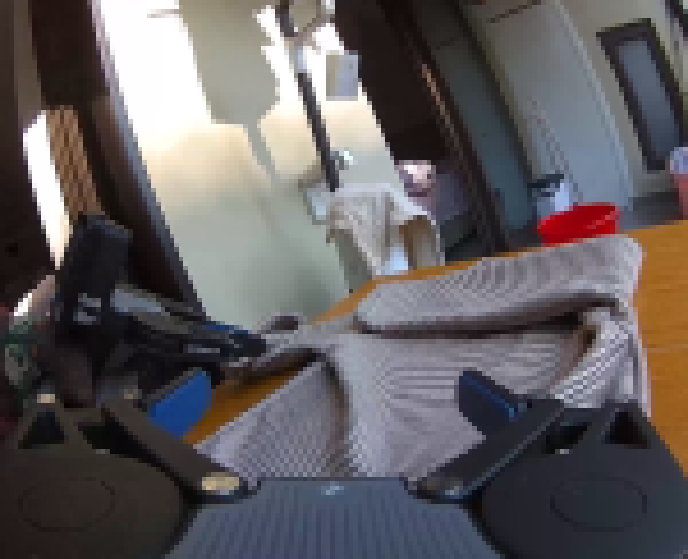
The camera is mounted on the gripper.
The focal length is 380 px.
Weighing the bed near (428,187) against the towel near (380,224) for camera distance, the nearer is the towel.
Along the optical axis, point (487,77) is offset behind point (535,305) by 1980 mm.
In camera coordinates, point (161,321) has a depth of 242 mm.
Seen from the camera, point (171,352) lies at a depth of 232 mm.
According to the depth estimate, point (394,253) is 717 mm from the camera.
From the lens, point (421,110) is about 1799 mm away.
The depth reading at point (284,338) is 365 mm.
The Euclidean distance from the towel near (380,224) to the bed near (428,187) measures 1780 mm.
